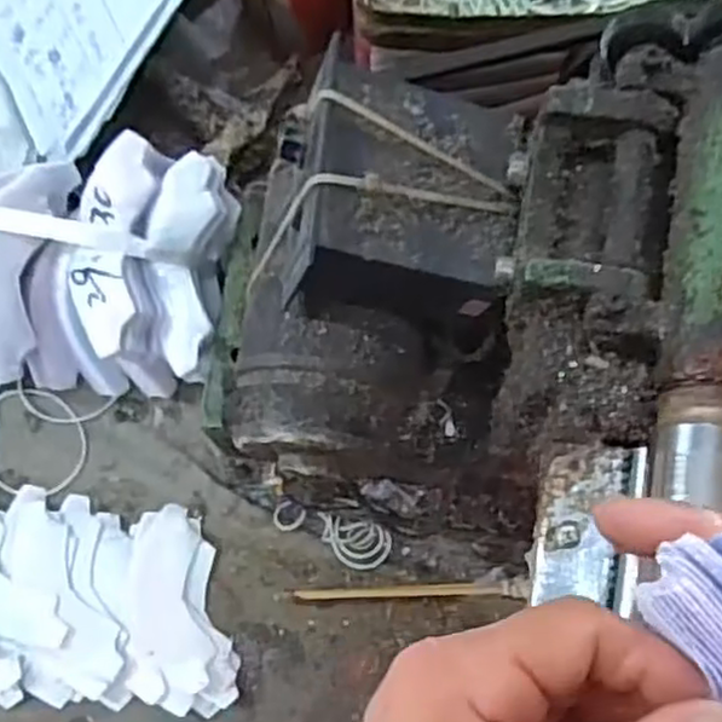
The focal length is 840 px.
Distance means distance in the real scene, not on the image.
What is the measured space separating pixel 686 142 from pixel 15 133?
457mm

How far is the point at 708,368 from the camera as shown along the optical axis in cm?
28.5

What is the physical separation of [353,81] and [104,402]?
0.951ft

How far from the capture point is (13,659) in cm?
49.8

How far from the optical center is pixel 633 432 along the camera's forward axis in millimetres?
320

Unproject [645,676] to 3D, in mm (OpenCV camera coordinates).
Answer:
(68, 76, 185)

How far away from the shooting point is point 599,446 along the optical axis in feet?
1.057

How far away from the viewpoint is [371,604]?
51.1cm

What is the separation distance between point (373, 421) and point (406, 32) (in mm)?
218

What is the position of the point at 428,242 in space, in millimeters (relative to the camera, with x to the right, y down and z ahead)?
(29, -45, 357)

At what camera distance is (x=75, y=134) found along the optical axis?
586 millimetres

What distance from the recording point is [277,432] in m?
0.387

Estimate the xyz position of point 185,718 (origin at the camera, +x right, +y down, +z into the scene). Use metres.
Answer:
(-0.106, 0.219, 0.485)

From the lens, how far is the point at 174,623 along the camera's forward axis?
0.503 m

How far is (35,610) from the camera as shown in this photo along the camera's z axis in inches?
19.92

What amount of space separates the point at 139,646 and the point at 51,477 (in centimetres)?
12.5
